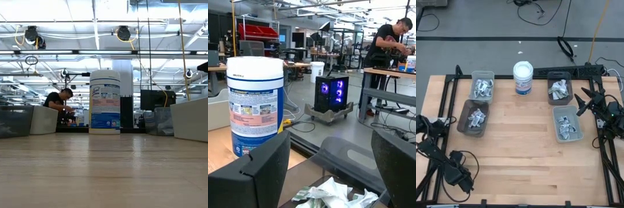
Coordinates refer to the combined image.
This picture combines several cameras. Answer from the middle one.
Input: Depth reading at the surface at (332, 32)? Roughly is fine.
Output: Around 490 cm
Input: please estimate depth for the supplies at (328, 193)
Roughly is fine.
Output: Around 28 cm
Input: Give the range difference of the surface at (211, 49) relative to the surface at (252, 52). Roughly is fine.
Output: Around -71 cm
